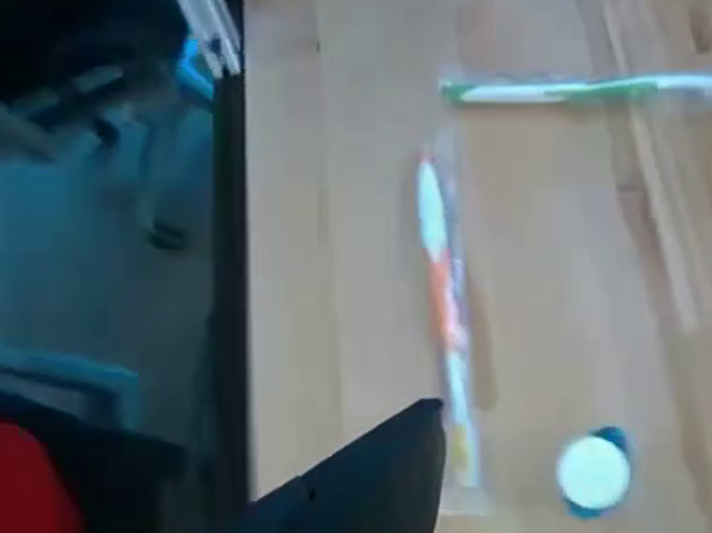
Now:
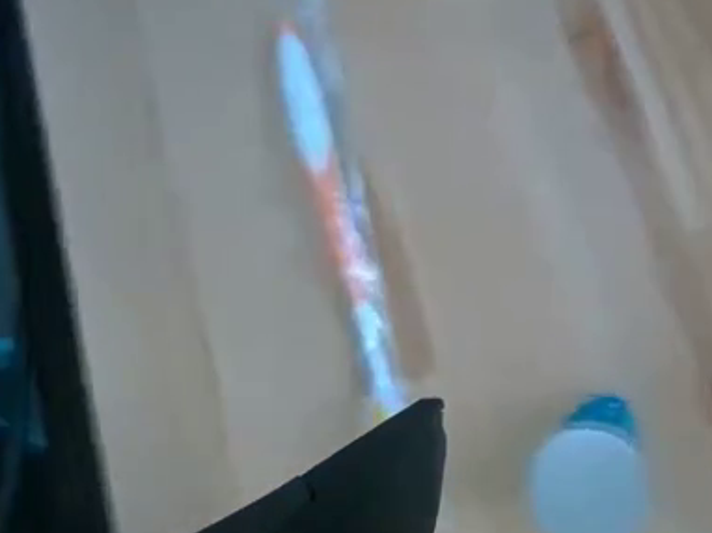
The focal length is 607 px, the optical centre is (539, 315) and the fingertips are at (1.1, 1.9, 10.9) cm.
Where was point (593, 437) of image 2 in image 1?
[602, 443]
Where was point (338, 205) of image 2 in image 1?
[447, 283]
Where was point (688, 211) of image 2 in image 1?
[686, 319]
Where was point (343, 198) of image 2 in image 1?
[450, 279]
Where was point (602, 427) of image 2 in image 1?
[609, 443]
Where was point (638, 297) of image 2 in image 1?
[644, 372]
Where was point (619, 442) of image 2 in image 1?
[620, 454]
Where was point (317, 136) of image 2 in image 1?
[437, 235]
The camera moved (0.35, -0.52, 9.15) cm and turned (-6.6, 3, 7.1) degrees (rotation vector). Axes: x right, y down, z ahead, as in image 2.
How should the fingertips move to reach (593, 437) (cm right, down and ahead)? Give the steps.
Same point in image 1: (602, 443)
Lens distortion: small
Without the rotation = (602, 443) rotated by (6.6, -3, -7.1) degrees = (580, 365)
Parallax in y = 365 − 437 = -72 px
Pixels from centre = 365 − 315 = 50 px
Depth = (focal length × move down − pixels from centre × move ahead) / parallax = (607 × (-0.52) − 50 × 9.15) / (-72) = (-315.64 − 457.5) / (-72) = -773.14 / (-72) = 10.7 cm
Right of the camera = (x − centre x) × depth / focal length = (593 − 539) × 10.7 / 607 = 1.0 cm
Down from the camera = (y − centre y) × depth / focal length = (437 − 315) × 10.7 / 607 = 2.2 cm
From the fingertips = (right, down, depth) − fingertips = (1.0, 2.2, 10.7) − (1.1, 1.9, 10.9) = (-0.1, 0.3, -0.2) cm
Between the fingers? yes
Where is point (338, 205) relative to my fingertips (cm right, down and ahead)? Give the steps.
Same point in image 1: (447, 283)
Lens distortion: small
Without the rotation = (447, 283) rotated by (6.6, -3, -7.1) degrees = (405, 226)
Parallax in x = 405 − 338 = 67 px
Pixels from centre = 405 − 539 = -134 px
Depth = (focal length × move right − pixels from centre × move ahead) / parallax = (607 × 0.35 − (-134) × 9.15) / 67 = (212.45 − (-1226.1)) / 67 = 1438.55 / 67 = 21.5 cm
Right of the camera = (x − centre x) × depth / focal length = (338 − 539) × 21.5 / 607 = -7.1 cm
Down from the camera = (y − centre y) × depth / focal length = (205 − 315) × 21.5 / 607 = -3.9 cm
From the fingertips = (right, down, depth) − fingertips = (-7.1, -3.9, 21.5) − (1.1, 1.9, 10.9) = (-8.2, -5.8, 10.6) cm
Between the fingers? no
